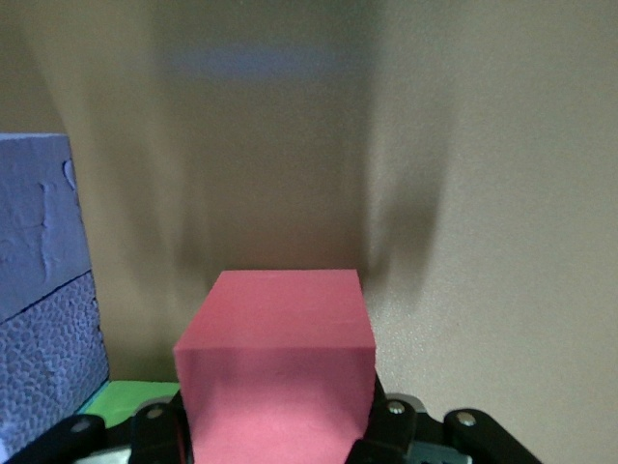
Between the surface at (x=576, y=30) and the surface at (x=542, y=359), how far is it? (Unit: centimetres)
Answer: 13.7
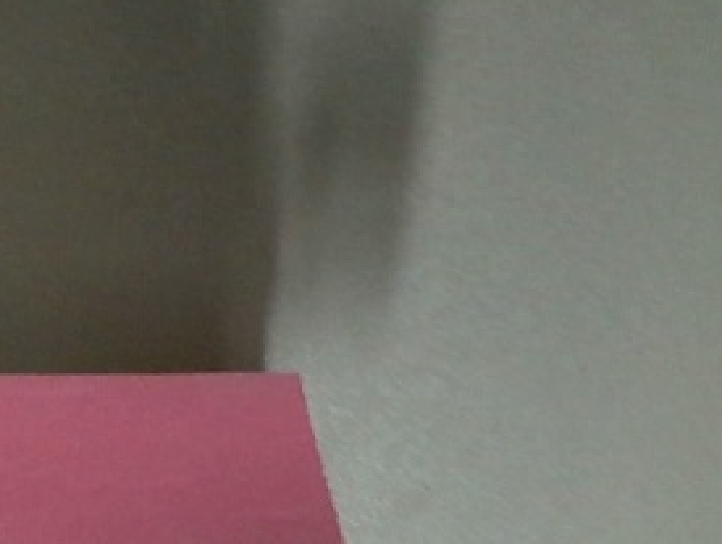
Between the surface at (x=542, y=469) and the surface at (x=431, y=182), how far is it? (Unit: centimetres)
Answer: 6.6
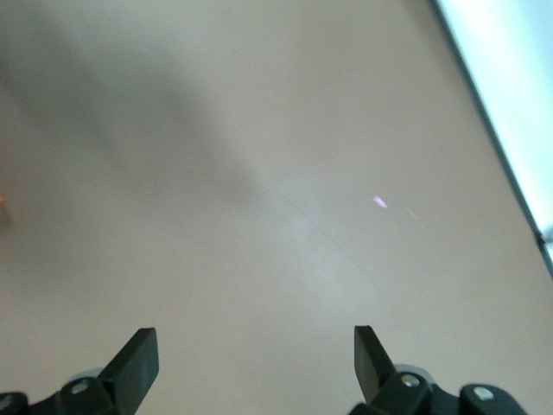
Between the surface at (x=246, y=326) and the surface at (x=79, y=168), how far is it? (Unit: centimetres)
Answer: 26.1
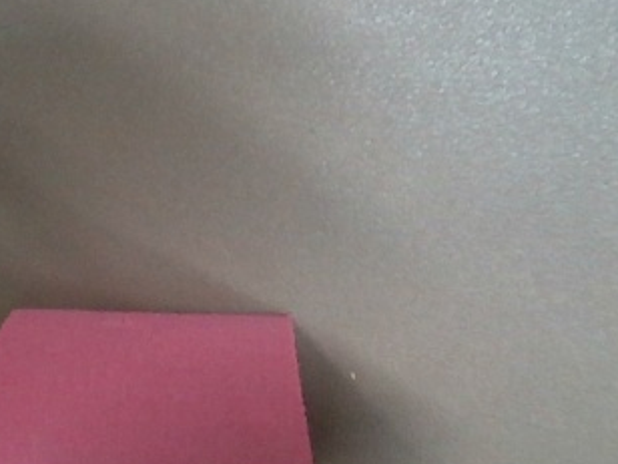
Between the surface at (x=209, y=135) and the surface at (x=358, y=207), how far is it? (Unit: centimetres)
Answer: 3.2
